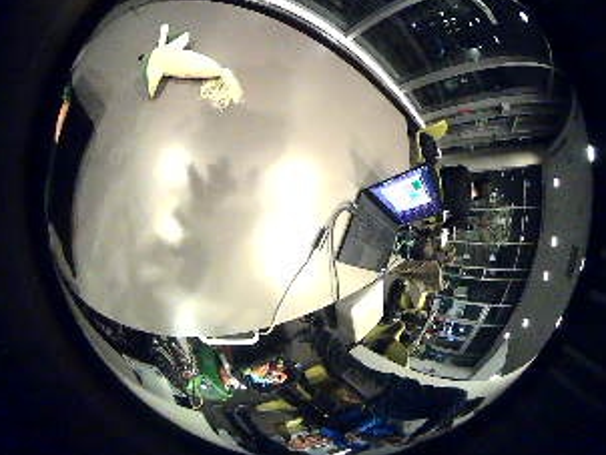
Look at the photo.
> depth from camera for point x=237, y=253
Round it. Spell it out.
thirty-one centimetres
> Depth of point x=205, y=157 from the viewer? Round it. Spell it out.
twenty-four centimetres
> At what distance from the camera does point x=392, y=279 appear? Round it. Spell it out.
two hundred eighteen centimetres
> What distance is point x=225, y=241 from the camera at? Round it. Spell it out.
twenty-nine centimetres
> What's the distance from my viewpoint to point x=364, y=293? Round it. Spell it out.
one hundred twenty-nine centimetres
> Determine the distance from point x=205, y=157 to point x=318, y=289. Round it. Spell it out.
forty-five centimetres
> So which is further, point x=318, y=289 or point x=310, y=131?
point x=318, y=289
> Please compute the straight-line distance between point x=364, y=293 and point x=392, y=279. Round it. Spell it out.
one hundred twenty-seven centimetres
